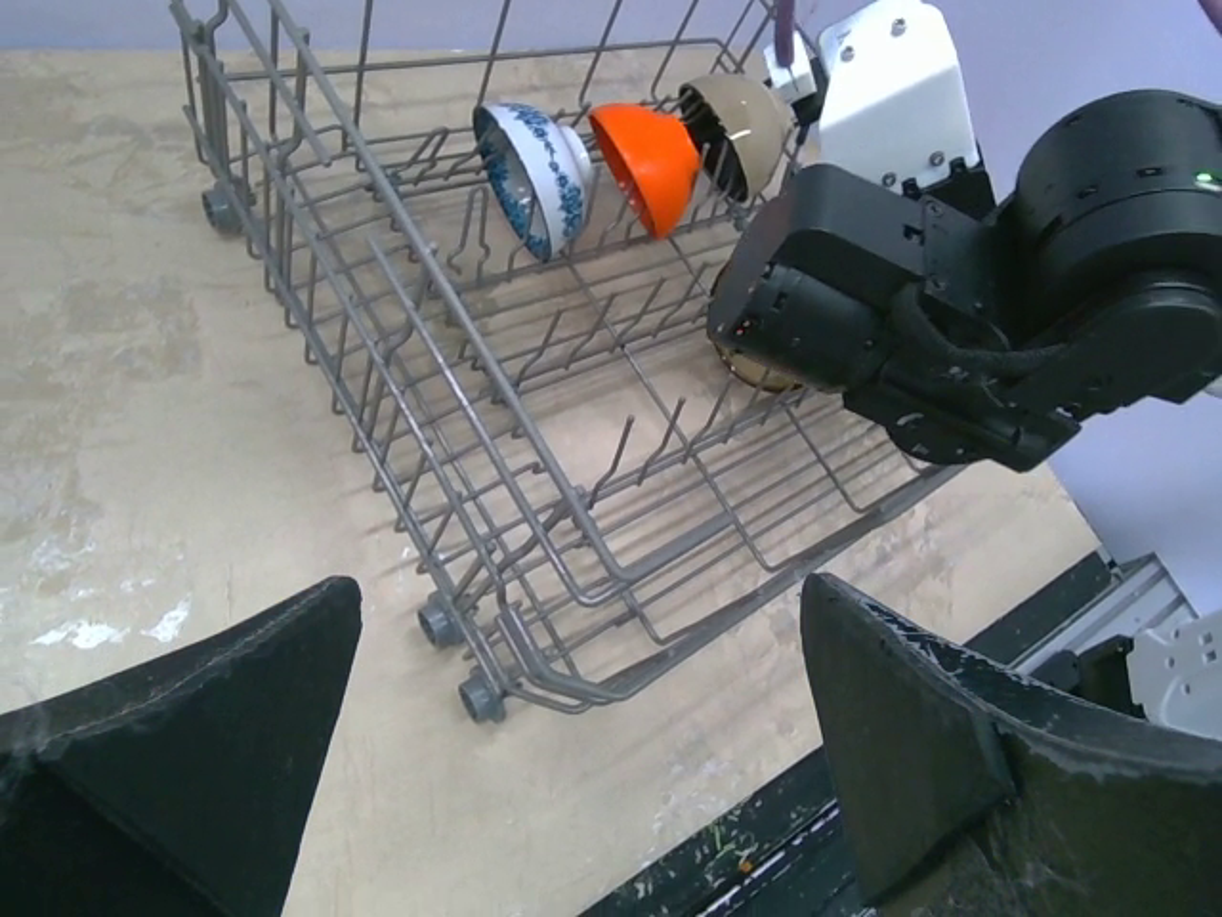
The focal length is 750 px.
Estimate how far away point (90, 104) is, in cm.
53.9
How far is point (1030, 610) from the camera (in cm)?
67.3
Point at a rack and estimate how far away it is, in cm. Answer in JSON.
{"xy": [613, 476], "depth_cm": 56.2}
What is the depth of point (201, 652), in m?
0.100
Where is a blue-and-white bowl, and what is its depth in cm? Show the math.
Position in the image: (537, 161)
Edge pixels: (509, 103), (572, 242)
Apparent span = sqrt((572 - 509)^2 + (242 - 103)^2) = 153 px
Actual span: about 10.1 cm
Depth = focal length * actual span / apparent span = 750 * 10.1 / 153 = 49.5 cm
